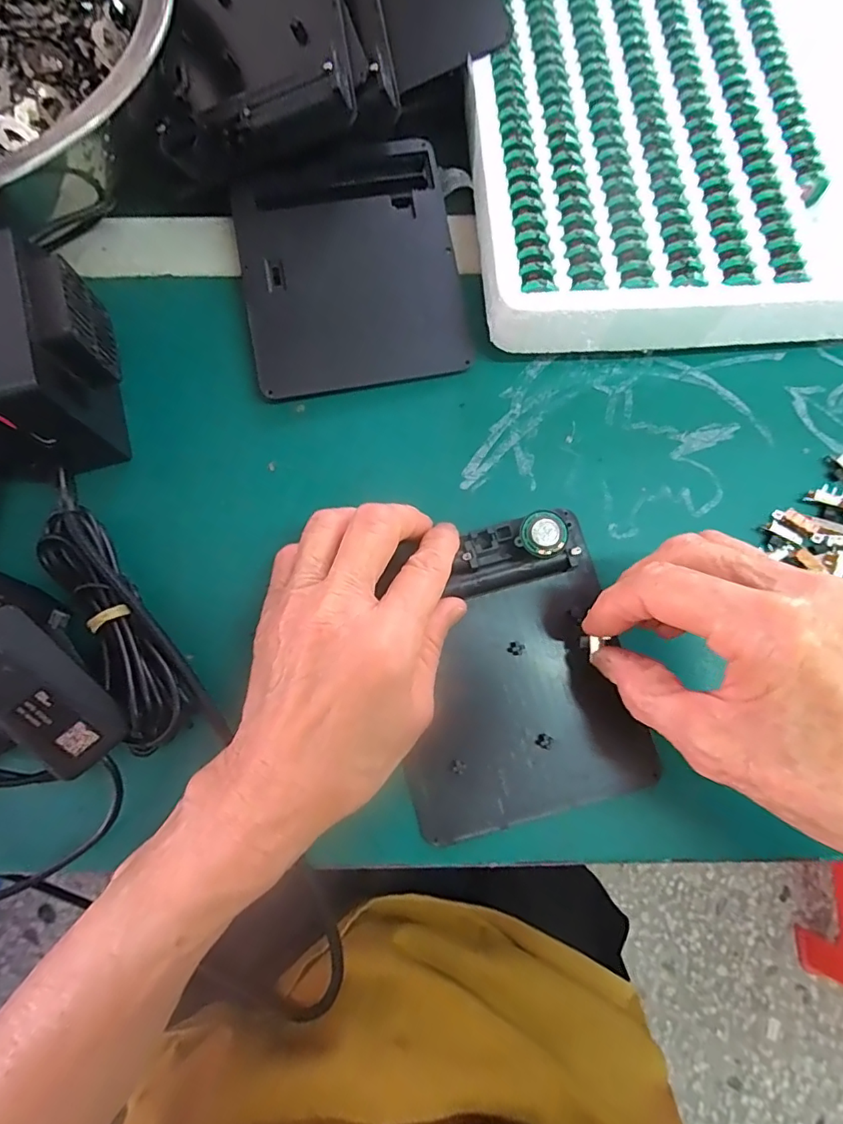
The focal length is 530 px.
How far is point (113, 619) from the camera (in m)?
0.223
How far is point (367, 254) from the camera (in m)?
0.274
